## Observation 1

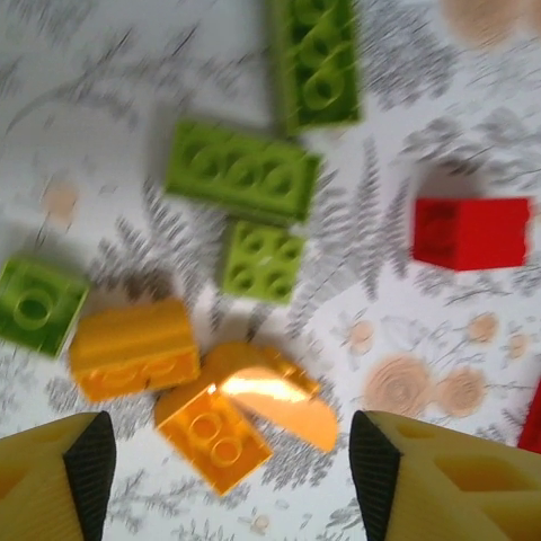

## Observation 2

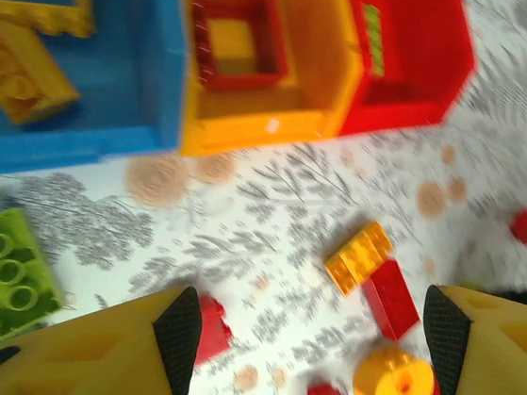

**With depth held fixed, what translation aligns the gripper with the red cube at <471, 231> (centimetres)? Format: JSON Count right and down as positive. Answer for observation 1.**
{"right_cm": 10.5, "down_cm": -0.5}

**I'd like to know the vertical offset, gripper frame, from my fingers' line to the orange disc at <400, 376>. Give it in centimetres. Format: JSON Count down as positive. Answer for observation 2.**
{"down_cm": 21.1}

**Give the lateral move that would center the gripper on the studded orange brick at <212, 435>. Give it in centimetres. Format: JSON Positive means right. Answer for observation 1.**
{"right_cm": -0.7}

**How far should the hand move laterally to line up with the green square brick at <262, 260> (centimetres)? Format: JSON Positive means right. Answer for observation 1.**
{"right_cm": 1.4}

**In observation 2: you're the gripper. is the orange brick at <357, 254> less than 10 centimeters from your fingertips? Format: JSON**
{"estimate": false}

